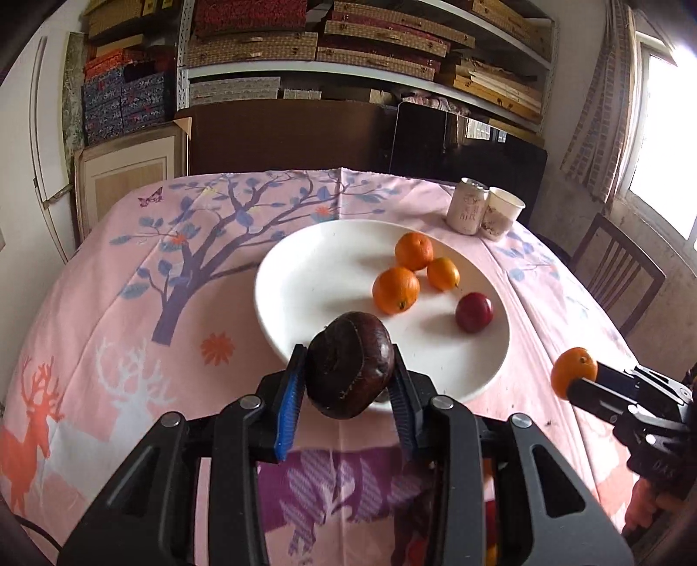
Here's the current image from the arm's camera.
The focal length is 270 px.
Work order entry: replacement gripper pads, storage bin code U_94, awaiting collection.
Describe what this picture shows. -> A black gripper holds a dark brown round object above a table with a patterned cloth and a plate of fruit, while another gripper at the right holds an orange fruit.
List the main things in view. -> Gripper, round fruits, plate, table, cups, chair, shelves, boxes, window, curtain
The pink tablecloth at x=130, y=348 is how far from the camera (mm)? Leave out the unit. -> 187
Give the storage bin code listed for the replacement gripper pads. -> The storage bin code is U_94.
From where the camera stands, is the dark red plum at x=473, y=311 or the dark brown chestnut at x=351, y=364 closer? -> dark brown chestnut
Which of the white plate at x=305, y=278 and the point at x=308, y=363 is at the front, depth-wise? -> point at x=308, y=363
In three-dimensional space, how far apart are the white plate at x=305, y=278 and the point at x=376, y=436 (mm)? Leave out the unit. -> 171
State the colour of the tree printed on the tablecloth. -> The printed tree is a muted bluish purple.
